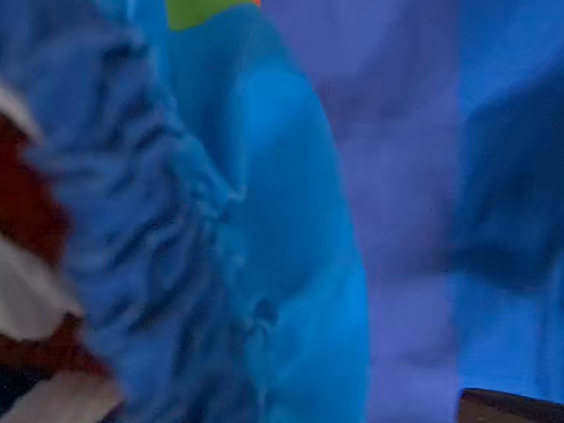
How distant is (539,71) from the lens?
21.5 cm

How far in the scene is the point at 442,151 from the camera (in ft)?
0.706

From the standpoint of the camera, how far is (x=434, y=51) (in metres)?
0.208

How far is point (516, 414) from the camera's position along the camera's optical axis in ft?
0.542

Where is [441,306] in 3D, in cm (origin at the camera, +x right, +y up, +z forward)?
(6.4, -3.7, 22.5)

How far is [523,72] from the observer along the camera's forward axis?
8.43 inches

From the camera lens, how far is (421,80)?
20.9 cm

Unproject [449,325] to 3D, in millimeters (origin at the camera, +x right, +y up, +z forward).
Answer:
(68, -45, 226)

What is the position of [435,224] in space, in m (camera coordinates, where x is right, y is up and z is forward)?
(0.060, -0.006, 0.220)

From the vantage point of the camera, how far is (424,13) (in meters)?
0.206

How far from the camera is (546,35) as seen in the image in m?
0.213

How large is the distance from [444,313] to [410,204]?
0.046 meters

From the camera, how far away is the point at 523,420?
0.163 m
